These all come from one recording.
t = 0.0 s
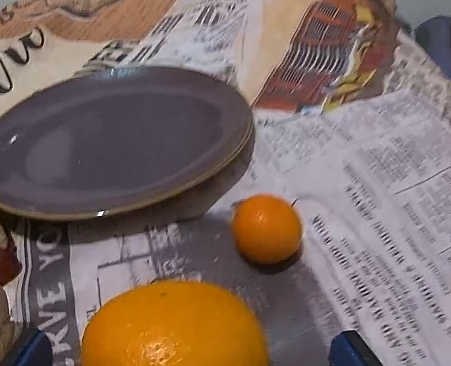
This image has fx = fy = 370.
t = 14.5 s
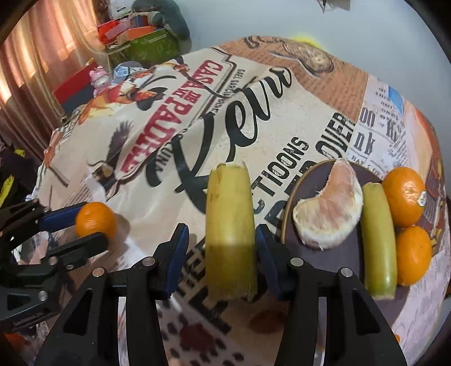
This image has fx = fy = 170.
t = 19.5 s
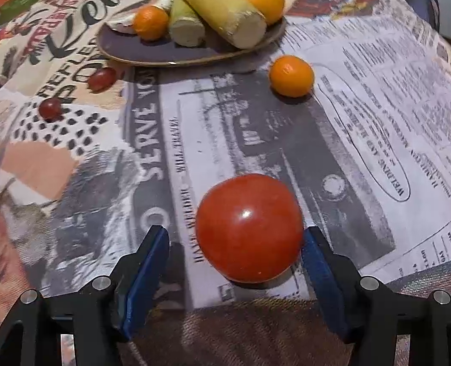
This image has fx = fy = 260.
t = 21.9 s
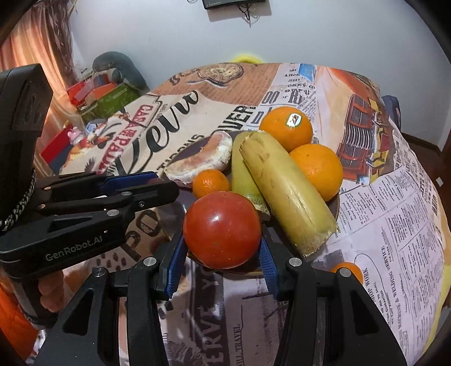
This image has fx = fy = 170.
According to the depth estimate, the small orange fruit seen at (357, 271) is 9 cm from the camera.
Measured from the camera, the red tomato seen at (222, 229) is 9 cm away.
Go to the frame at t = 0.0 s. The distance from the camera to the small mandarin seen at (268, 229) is 17 cm.
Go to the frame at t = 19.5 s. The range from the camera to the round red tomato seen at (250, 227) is 10 cm.
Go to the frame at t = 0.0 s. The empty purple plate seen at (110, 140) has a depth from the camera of 26 cm.
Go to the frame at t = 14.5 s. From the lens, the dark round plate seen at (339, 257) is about 12 cm away.
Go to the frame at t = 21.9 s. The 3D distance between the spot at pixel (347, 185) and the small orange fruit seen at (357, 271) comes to 11 cm.
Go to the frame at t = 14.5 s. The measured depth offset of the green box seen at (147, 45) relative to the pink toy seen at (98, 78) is 34 cm.
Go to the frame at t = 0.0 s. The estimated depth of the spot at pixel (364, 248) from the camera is 18 cm.
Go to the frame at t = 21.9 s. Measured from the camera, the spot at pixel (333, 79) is 29 cm away.
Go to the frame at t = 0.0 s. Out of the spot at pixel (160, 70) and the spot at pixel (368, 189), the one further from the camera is the spot at pixel (160, 70).
